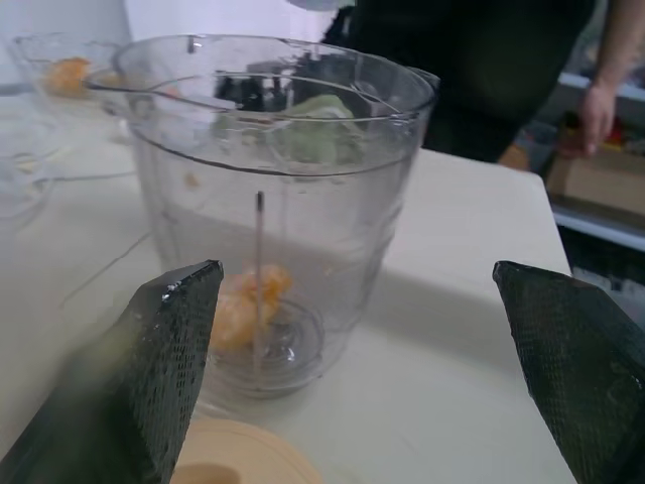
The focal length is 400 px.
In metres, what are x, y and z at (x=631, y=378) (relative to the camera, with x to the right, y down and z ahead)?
(0.045, 0.019, 0.056)

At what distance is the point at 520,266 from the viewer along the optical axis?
3.63 inches

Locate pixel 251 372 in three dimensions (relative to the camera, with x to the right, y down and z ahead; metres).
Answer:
(-0.041, 0.075, 0.231)

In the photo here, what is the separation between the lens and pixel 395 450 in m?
0.219

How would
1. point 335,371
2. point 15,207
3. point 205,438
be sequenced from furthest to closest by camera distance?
point 15,207, point 335,371, point 205,438

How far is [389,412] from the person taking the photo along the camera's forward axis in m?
0.238

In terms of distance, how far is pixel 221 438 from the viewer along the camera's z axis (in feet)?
0.634

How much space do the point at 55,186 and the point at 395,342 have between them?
365 mm

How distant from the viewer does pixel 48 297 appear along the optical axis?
0.282 metres

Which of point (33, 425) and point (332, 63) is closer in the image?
point (33, 425)

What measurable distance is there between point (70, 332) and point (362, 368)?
19.6 cm

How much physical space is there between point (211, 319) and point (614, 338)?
0.079 m

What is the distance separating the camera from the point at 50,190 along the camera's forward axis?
1.274 feet

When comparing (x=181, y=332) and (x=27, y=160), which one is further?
(x=27, y=160)

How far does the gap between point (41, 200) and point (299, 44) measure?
1.014ft

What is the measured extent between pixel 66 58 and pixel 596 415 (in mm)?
718

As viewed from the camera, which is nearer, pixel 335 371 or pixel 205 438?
pixel 205 438

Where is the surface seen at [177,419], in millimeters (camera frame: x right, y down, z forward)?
(-26, 32, 71)

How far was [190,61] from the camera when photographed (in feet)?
0.620

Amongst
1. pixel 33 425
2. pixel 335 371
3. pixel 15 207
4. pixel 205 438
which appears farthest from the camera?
pixel 15 207

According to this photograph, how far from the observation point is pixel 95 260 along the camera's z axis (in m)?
0.319

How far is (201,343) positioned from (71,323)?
9.20 inches

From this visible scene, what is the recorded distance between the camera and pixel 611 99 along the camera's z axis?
2.498ft
